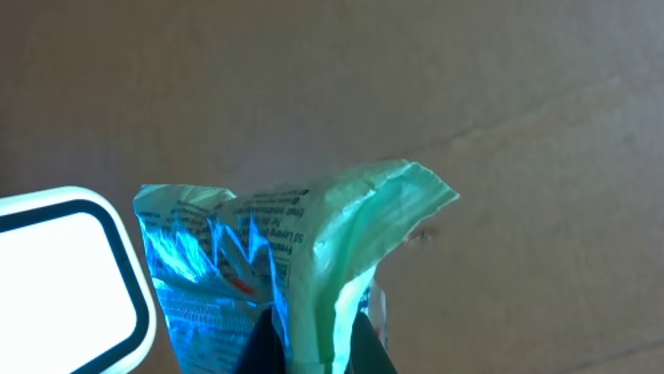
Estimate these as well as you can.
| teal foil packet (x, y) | (259,265) |
